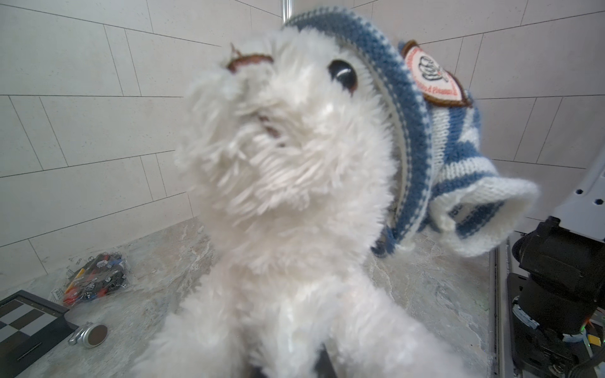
I want to know how far the spot at pixel (279, 177) is from the camera. Report lengths in inches.
=> 2.2 in
I want to know how far the spot at pixel (375, 78) is from the camera. Report lengths in inches.
=> 3.0 in
I want to know how far the spot at pixel (171, 297) is from the camera. Report lengths in inches.
=> 15.2 in
I want to know how far the spot at pixel (130, 252) is from the camera. Report lengths in inches.
=> 20.1 in
